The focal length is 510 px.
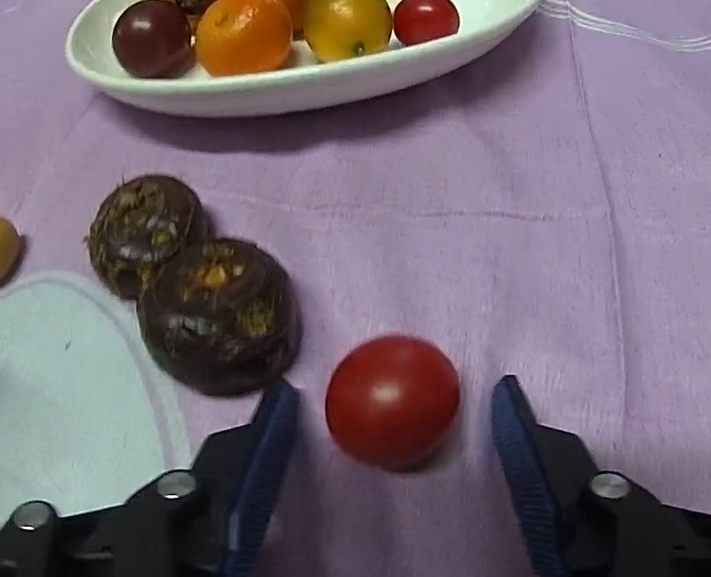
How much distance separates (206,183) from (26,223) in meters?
0.09

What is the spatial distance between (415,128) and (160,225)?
0.332 ft

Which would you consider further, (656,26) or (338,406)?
(656,26)

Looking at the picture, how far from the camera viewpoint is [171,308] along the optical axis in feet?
0.41

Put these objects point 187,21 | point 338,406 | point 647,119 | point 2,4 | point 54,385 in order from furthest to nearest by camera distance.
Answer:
point 2,4, point 187,21, point 647,119, point 54,385, point 338,406

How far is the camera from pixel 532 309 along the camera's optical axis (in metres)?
0.14

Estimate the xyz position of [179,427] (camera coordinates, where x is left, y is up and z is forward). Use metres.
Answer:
(0.048, -0.038, 0.130)

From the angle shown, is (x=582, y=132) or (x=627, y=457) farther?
(x=582, y=132)

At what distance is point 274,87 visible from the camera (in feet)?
0.51

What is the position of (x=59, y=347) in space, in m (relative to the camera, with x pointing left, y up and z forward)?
(0.098, -0.020, 0.148)

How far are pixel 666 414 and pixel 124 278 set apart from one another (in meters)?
0.16

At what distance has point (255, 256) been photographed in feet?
0.45

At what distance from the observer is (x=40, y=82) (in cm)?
25.3

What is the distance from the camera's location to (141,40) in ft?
0.64

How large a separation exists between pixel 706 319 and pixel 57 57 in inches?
14.64

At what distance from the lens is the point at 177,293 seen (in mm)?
126

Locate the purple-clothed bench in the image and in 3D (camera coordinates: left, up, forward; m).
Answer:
(682,234), at (-0.109, 0.017, 0.144)

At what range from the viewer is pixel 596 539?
0.07 meters
